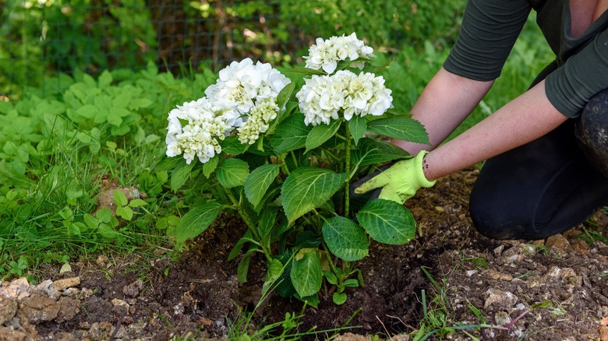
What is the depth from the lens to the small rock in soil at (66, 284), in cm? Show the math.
Edges: (53, 287), (80, 278)
True span across the view ≈ 8.7 cm
Span in the image = √((80 − 53)² + (287 − 278)²) = 28 px
Focal length ≈ 650 px
Distance = focal length × true span / span in the image = 650 × 8.7 / 28 = 202.0 cm
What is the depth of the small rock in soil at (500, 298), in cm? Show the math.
Edges: (484, 298), (517, 300)
True span across the view ≈ 10.0 cm
Span in the image = √((517 − 484)² + (300 − 298)²) = 33 px
Distance = focal length × true span / span in the image = 650 × 10.0 / 33 = 197.0 cm
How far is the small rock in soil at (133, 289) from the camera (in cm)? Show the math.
Edges: (123, 293), (143, 283)
True span across the view ≈ 7.1 cm
Span in the image = √((143 − 123)² + (293 − 283)²) = 22 px
Distance = focal length × true span / span in the image = 650 × 7.1 / 22 = 209.8 cm
